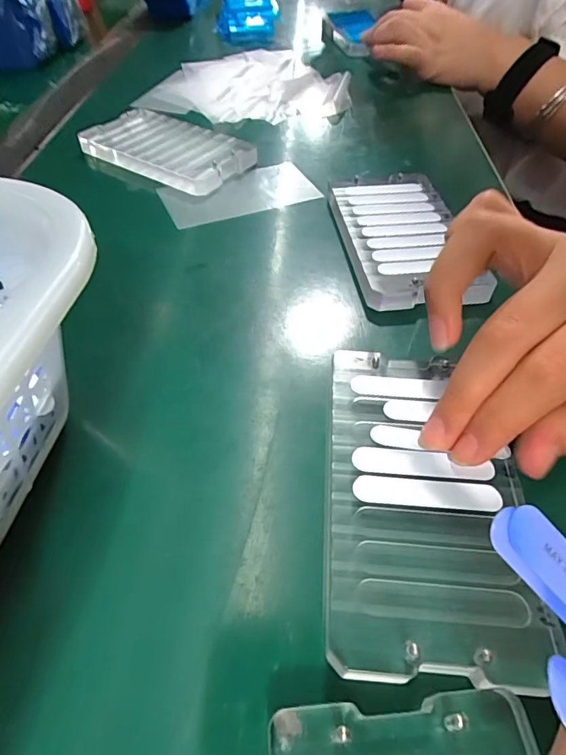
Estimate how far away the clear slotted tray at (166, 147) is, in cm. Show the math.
Endpoints: (92, 127), (240, 174)
Real size ≈ 11.7 cm
Size in pixels = √((240 − 92)² + (174 − 127)²) = 155 px
Focal length ≈ 460 px
Depth = focal length × real size ÷ size in pixels = 460 × 11.7 ÷ 155 = 34.7 cm
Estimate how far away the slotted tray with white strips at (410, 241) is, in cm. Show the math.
Endpoints: (330, 187), (490, 300)
Real size ≈ 11.6 cm
Size in pixels = √((490 − 330)² + (300 − 187)²) = 196 px
Depth = focal length × real size ÷ size in pixels = 460 × 11.6 ÷ 196 = 27.2 cm
